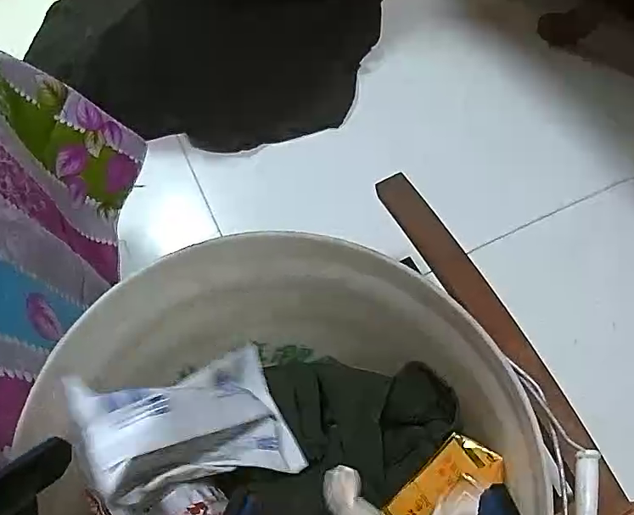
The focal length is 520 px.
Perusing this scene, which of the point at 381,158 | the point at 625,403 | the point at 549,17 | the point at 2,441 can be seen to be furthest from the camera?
the point at 549,17

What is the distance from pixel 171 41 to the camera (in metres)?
0.95

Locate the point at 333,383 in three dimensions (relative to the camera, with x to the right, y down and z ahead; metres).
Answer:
(0.010, 0.077, 0.312)

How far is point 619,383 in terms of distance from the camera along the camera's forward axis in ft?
2.06

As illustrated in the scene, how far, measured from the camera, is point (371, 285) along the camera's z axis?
0.793 ft

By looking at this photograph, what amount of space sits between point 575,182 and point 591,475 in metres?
0.77

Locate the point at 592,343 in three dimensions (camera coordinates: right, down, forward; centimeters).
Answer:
(39.4, 10.9, 66.6)

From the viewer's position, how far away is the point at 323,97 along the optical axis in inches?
39.61

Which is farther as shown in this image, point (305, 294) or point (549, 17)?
point (549, 17)

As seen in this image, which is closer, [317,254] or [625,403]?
[317,254]

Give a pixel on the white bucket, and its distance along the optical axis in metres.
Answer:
(281,265), 0.257 metres

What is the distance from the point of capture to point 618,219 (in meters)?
0.77

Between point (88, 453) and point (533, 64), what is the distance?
1.10m

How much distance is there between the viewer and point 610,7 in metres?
0.85

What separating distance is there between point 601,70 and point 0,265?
1143 mm

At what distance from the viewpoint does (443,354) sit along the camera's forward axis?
23.3cm

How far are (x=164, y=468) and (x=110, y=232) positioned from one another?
0.39 m

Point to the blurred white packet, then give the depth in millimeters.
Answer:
[189,424], 247 millimeters

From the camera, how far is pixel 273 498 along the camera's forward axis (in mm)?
267
